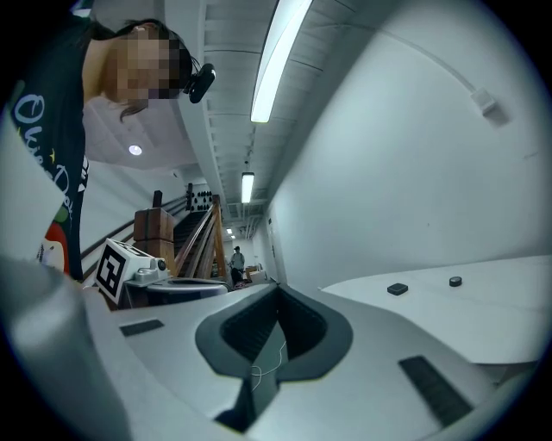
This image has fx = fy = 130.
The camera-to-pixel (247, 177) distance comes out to 2.08 metres.
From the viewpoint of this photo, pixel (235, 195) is 3.32 metres away.
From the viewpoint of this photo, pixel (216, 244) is 2.32 metres away.
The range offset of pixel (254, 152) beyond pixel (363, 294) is 1.50 metres.
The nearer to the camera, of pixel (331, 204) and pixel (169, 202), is pixel (331, 204).
